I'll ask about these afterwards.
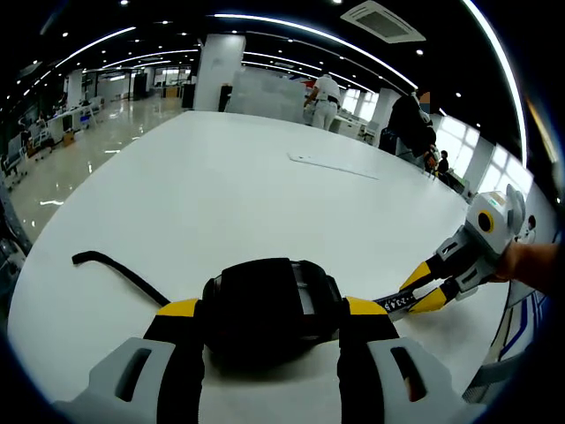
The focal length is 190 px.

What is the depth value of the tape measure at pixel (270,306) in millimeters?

75mm

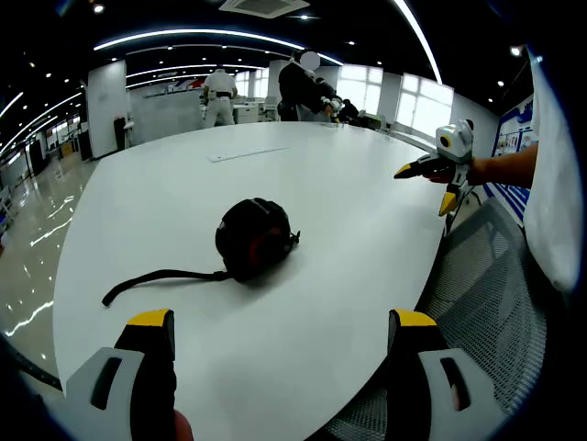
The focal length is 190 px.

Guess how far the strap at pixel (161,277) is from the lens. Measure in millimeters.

185mm

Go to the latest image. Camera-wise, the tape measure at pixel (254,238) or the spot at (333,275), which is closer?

the tape measure at pixel (254,238)

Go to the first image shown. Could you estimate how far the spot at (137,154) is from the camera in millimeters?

326mm

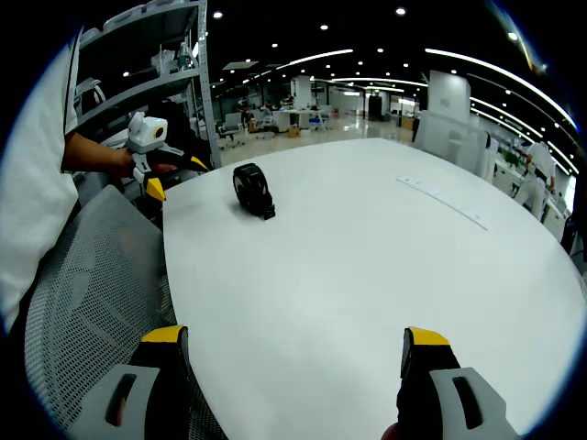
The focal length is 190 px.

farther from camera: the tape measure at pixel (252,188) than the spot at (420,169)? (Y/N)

N

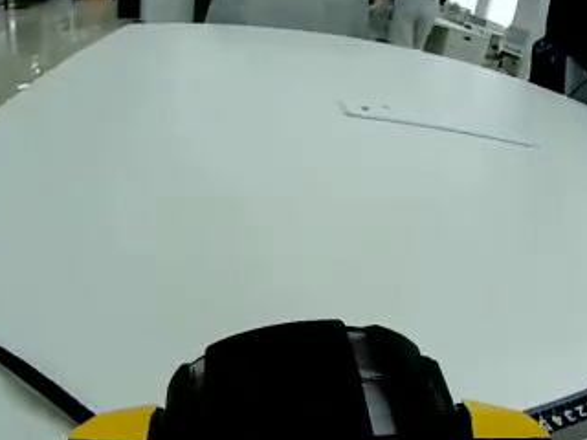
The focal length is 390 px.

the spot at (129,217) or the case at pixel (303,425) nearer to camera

the case at pixel (303,425)

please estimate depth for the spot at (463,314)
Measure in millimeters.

213mm

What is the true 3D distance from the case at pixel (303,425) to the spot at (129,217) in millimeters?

213mm

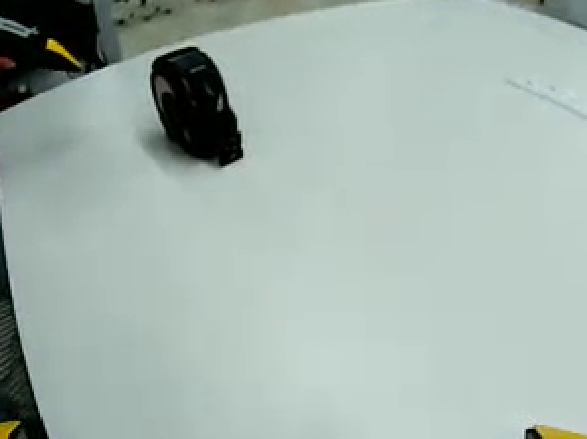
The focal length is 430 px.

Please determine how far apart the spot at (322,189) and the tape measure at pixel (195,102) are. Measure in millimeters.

129mm

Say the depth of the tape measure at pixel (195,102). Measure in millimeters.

335mm

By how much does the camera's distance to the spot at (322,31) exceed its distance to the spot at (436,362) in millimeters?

427mm

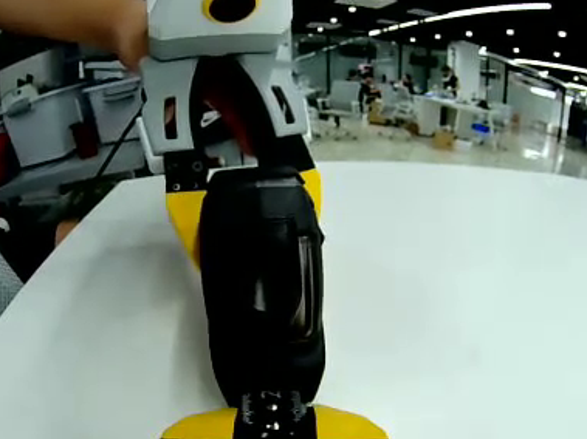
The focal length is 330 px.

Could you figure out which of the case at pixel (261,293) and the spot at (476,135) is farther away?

the spot at (476,135)

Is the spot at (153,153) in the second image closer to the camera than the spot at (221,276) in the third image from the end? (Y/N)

N

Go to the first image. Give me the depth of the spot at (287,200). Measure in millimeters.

300mm

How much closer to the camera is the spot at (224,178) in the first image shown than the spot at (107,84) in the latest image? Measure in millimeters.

680mm

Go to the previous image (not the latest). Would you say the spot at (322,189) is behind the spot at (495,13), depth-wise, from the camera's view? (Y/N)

N

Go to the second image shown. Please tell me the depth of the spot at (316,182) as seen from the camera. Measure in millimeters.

461mm

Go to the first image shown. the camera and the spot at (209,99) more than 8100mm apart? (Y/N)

N

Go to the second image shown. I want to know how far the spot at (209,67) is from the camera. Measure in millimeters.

4461mm

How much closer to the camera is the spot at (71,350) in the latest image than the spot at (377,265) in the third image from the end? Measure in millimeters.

90mm

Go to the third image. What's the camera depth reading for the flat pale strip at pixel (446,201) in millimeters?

349mm

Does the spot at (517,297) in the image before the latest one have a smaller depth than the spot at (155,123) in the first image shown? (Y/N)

Y

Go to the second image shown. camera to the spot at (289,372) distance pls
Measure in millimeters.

139mm

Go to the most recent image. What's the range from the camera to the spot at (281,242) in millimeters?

112mm

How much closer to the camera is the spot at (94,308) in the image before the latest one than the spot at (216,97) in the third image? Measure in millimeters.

4225mm

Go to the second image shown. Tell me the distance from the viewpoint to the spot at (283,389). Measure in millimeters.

125mm

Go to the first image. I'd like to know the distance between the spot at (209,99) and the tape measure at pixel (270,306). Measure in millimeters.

4614mm

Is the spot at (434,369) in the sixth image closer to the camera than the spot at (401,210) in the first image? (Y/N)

Y

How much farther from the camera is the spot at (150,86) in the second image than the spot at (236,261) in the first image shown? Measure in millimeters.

3409mm

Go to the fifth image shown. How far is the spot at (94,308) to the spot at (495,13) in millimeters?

839mm

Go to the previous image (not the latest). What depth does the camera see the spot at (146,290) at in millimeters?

238mm

